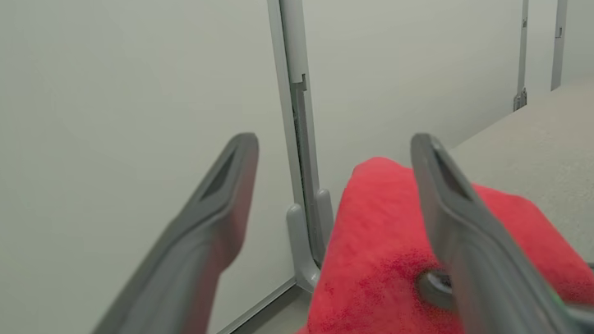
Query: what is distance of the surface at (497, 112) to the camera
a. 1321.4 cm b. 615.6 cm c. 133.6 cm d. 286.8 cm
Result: c. 133.6 cm
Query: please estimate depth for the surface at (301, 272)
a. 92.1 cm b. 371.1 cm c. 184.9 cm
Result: a. 92.1 cm
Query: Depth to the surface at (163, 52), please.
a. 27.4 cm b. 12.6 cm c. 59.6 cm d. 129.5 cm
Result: c. 59.6 cm
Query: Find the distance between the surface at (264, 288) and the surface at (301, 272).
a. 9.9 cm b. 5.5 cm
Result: a. 9.9 cm
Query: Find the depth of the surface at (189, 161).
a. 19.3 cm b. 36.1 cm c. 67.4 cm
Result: c. 67.4 cm
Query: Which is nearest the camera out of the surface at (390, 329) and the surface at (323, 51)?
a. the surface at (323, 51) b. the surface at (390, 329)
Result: b. the surface at (390, 329)
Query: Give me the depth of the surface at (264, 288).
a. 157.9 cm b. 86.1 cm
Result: b. 86.1 cm
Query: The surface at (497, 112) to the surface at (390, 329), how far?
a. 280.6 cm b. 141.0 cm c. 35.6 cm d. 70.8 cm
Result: b. 141.0 cm
